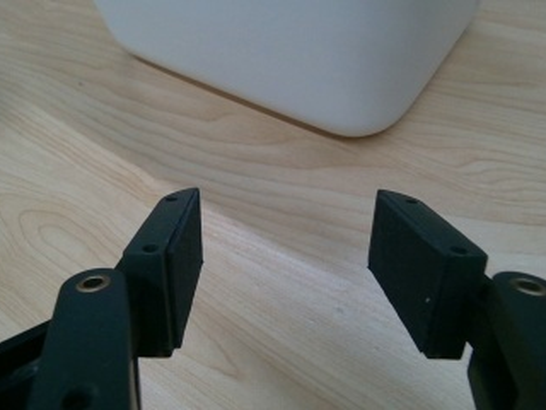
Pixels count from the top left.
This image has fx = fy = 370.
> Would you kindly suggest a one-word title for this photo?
Gripper
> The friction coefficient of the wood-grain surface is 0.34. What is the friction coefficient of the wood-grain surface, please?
The friction coefficient of the wood-grain surface is 0.34.
> Identify whichever of the spot at pixel (46, 187) and the bin at (297, 52) lies farther from the camera. Tell me briefly.
The farther one is the spot at pixel (46, 187).
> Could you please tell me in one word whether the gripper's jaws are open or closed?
Open
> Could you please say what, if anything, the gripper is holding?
The gripper isn't holding anything.
> The spot at pixel (371, 311) and the bin at (297, 52): distance? Tell me briefly.
Around 129 mm.
